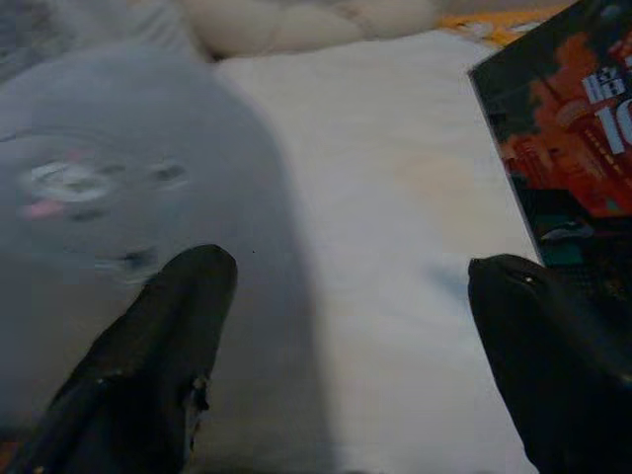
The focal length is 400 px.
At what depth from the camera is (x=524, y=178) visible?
25.1cm

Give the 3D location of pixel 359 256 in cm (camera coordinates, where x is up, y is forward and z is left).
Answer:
(-2.0, 43.9, -4.2)

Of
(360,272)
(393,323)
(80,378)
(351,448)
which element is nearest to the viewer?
(80,378)

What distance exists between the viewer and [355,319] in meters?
0.368

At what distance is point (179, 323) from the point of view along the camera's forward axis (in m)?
0.068

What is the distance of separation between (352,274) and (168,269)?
1.114 feet

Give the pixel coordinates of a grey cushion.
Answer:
(109,206)

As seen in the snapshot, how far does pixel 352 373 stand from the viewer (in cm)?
32.7

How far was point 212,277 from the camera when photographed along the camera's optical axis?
0.288 ft

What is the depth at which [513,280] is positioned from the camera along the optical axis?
80mm

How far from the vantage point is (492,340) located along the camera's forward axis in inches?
3.46

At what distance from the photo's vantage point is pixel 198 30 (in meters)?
0.842

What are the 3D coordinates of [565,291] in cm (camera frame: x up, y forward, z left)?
(-1.0, 7.3, -4.5)

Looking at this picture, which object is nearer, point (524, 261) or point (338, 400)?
point (524, 261)

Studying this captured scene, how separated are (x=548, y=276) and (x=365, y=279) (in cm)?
33.3

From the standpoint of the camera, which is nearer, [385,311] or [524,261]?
[524,261]

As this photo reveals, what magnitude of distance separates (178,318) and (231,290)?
0.121 ft

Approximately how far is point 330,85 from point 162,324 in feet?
2.892
